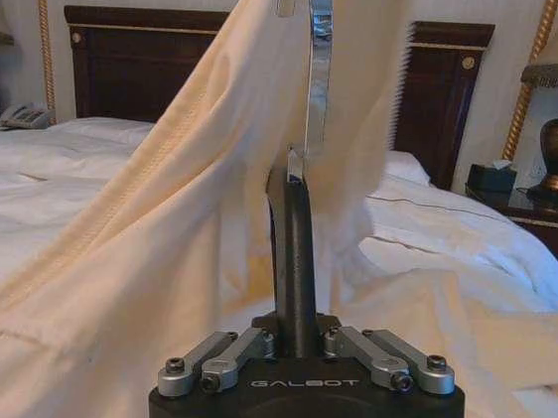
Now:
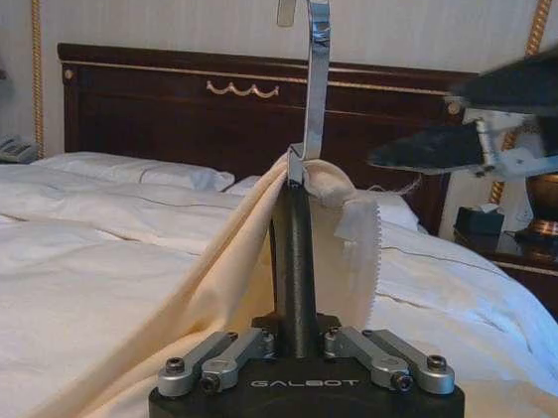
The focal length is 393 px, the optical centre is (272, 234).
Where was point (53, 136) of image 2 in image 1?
[64, 102]
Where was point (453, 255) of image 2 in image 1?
[463, 206]
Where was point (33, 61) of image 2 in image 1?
[40, 25]
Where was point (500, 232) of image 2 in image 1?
[513, 189]
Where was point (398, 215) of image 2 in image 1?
[410, 173]
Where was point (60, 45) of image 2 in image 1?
[66, 7]
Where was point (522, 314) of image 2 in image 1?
[529, 258]
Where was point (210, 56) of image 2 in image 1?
[219, 14]
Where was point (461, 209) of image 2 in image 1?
[473, 166]
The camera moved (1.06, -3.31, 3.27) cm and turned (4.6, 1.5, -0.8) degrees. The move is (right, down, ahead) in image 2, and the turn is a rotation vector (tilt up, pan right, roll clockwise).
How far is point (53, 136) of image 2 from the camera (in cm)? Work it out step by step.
Same point in image 1: (64, 102)
Lens distortion: small
Corrected for the turn = (64, 102) rotated by (-4.6, -1.5, 0.8) degrees = (57, 132)
Shift in x = 57 - 53 = 4 px, too small to triangulate
Depth ≈ 213.9 cm
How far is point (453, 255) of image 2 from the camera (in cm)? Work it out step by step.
Same point in image 1: (463, 206)
Lens distortion: small
Corrected for the turn = (463, 206) rotated by (-4.6, -1.5, 0.8) degrees = (450, 240)
Shift in y = 240 - 255 = -15 px
Pixels from centre = 240 - 234 = 6 px
Depth = (focal length * move down - pixels from centre * move ahead) / shift = (393 * (-3.31) - 6 * 3.27) / (-15) = (-1300.83 - 19.62) / (-15) = -1320.45 / (-15) = 88.0 cm
